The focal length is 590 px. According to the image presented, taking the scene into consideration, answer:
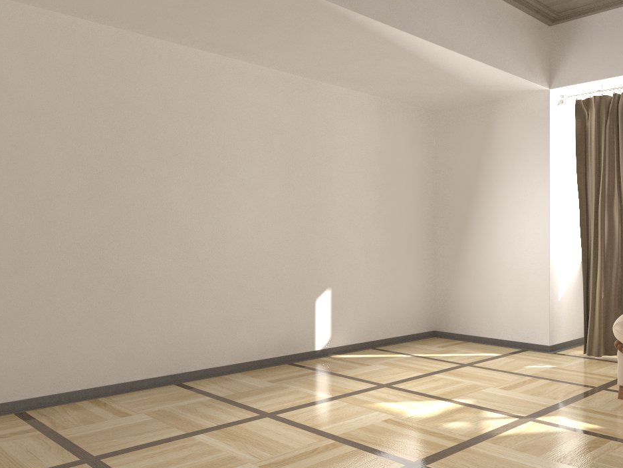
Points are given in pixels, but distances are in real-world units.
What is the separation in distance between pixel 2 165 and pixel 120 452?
1713 millimetres

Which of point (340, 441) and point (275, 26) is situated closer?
point (340, 441)

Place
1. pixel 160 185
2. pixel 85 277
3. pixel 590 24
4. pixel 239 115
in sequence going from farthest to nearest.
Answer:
pixel 590 24 > pixel 239 115 > pixel 160 185 > pixel 85 277

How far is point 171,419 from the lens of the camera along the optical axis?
316 centimetres

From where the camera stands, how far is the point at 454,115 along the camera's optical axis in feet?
19.3

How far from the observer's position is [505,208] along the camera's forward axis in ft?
18.0

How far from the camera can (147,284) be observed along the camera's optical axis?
385 cm

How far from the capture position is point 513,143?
17.8ft

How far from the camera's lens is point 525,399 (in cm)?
362

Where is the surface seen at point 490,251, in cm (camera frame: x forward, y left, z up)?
(559, -169, -17)

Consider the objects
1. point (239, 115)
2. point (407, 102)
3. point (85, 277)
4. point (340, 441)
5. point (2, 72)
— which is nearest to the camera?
point (340, 441)

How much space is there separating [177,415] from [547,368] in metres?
2.84

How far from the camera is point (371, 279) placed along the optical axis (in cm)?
537

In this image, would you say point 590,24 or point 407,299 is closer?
point 590,24

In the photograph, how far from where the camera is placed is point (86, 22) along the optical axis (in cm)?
358

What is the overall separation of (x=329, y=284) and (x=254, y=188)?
1104 millimetres

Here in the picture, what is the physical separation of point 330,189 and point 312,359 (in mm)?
1429

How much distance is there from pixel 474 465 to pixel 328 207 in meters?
2.81

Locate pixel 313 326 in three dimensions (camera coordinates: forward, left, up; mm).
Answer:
(4866, -16, -764)

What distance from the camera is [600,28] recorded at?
4.89m

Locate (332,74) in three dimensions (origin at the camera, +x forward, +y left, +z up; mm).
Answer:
(4750, -171, 1277)

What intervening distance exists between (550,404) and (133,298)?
2645 millimetres

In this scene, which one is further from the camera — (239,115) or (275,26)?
(239,115)
